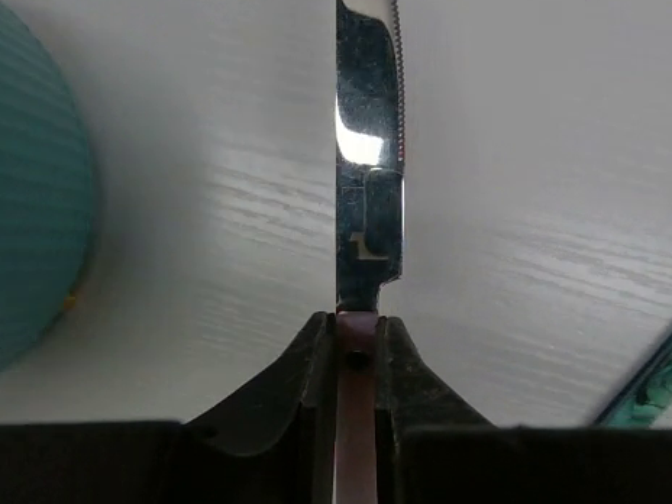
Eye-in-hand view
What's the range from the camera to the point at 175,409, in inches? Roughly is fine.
It's 8 inches away.
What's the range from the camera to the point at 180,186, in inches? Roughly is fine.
It's 8 inches away.
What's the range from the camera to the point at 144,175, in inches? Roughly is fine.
It's 8 inches away.
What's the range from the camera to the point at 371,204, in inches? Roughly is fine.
It's 5 inches away.
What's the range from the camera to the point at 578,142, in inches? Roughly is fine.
It's 7 inches away.
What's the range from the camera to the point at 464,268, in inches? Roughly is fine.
It's 7 inches away.
